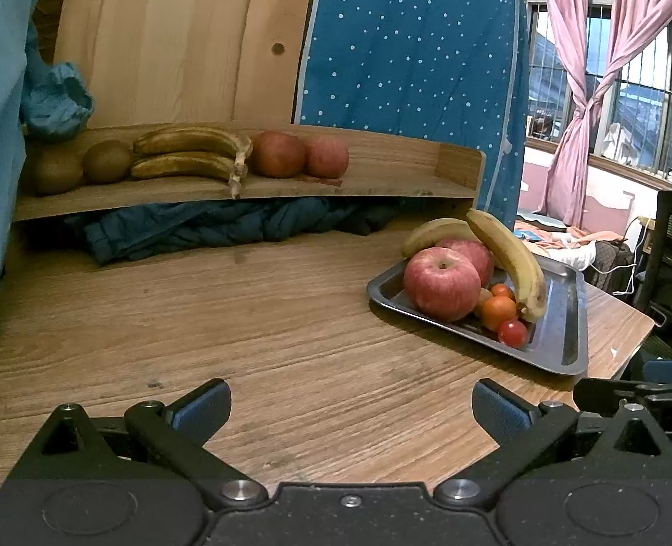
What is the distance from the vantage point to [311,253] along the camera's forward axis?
0.43m

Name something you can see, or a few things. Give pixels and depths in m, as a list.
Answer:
- dark blue crumpled cloth (227,227): 0.409 m
- wooden shelf (257,192): 0.412 m

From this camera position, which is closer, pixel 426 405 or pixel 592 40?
pixel 426 405

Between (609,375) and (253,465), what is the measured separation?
0.949ft

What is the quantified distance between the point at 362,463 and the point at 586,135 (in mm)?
2822

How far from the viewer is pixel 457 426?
0.20m

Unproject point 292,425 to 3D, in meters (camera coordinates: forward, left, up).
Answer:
(0.188, 0.024, -0.081)

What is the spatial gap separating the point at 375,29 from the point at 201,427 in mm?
600

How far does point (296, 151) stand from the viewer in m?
0.46

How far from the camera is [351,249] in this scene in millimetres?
453

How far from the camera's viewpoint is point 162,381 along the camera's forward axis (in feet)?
0.66

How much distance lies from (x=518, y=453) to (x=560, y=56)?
3.06m

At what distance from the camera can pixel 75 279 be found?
29.7 centimetres

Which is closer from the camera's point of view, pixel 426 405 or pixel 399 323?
pixel 426 405

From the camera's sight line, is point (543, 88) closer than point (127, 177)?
No

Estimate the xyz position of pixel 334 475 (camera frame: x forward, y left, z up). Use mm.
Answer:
(160, 2, -96)

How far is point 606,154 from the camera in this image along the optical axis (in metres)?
2.04

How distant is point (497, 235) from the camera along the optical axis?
0.34m
